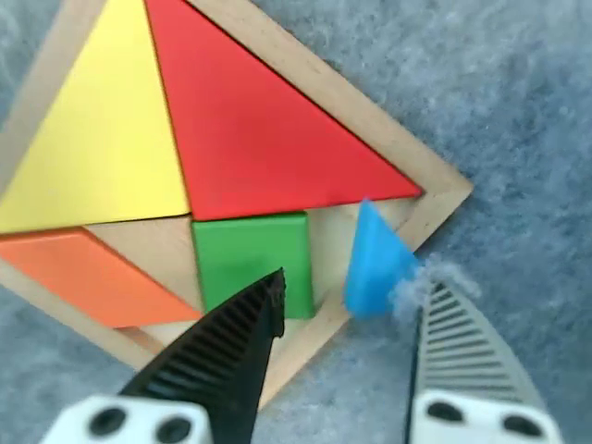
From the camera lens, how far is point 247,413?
9.8 centimetres

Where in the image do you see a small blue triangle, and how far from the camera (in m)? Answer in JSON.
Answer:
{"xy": [375, 258], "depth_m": 0.113}

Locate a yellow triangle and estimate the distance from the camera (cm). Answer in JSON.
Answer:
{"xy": [102, 139], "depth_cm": 12.4}

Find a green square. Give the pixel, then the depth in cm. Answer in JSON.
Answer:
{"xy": [250, 254], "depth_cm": 13.3}

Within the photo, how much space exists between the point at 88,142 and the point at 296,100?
2.49 inches

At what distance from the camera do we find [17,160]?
129mm

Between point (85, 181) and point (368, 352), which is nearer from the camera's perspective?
point (85, 181)

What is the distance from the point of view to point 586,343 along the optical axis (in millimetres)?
142

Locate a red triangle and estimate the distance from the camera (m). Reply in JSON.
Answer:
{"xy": [259, 119], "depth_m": 0.118}

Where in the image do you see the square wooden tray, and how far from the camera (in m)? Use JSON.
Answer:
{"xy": [443, 189], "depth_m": 0.122}

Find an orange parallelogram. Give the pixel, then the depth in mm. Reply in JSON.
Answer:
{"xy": [82, 277], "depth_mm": 141}

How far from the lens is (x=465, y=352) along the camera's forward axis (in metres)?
0.090

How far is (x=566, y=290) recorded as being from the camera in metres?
0.137

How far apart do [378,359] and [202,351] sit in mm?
79

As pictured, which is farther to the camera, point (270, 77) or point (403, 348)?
point (403, 348)

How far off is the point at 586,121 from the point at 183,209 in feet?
0.398

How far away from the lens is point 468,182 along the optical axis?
12.4 cm

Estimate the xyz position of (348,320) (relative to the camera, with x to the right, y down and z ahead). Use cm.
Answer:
(1.9, 3.5, 14.8)

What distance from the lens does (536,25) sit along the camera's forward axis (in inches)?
4.46

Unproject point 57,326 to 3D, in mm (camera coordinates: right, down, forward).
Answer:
(-90, 39, 159)

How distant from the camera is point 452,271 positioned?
0.448ft

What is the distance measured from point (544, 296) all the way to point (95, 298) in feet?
0.493
